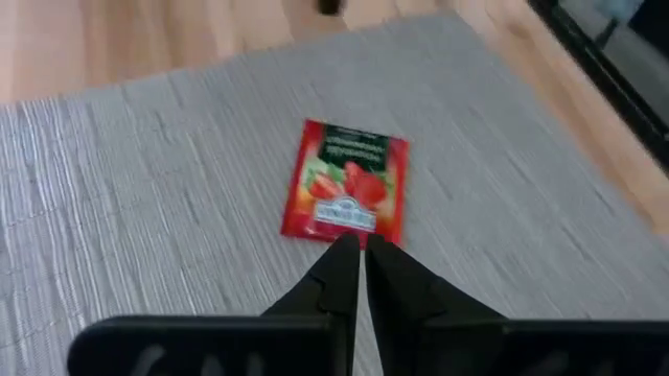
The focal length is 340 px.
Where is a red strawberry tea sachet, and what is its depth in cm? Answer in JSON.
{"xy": [349, 173], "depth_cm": 19.4}
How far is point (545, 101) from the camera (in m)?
0.250
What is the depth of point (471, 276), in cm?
18.3
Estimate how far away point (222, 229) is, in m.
0.176
